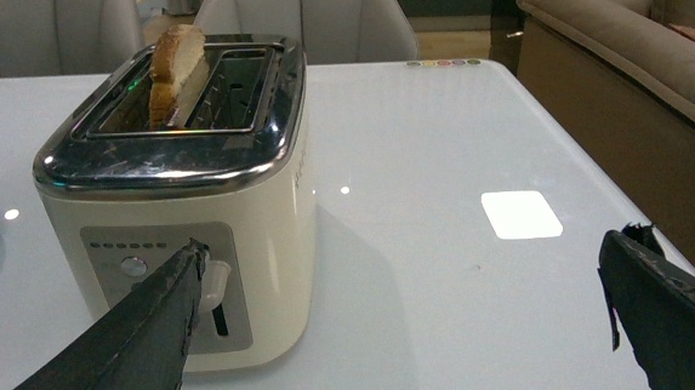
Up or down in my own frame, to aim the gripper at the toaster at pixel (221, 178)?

down

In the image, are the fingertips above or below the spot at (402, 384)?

above

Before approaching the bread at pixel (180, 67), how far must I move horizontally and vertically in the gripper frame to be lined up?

left: 12.4 cm / down: 5.8 cm

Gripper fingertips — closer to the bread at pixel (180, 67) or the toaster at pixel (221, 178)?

the toaster

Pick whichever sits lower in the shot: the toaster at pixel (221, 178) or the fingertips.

the fingertips

